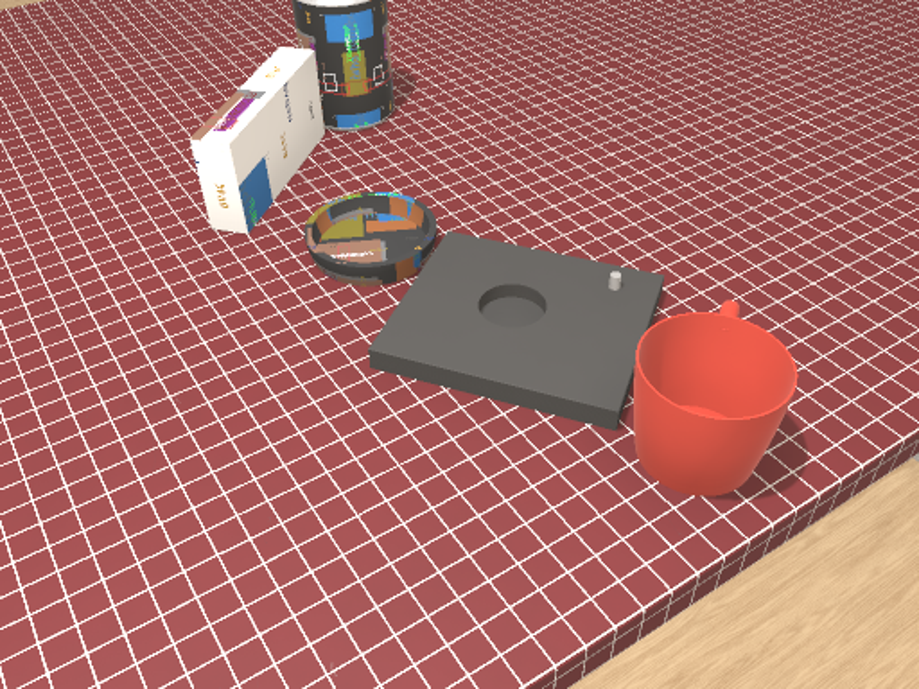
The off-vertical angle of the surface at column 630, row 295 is 90 deg.
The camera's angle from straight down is 48 deg.
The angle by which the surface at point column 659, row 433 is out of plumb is 6 deg.
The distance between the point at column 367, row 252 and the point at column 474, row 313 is 107 mm.
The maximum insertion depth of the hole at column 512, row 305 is 10 mm.
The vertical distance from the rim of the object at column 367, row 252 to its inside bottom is 14 mm.
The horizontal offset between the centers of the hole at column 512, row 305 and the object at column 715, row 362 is 139 mm.
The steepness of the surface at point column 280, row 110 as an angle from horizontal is 90 deg.
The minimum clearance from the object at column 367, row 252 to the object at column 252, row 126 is 47 mm.
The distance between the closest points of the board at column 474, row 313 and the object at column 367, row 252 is 4 mm.
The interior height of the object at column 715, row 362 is 61 mm.
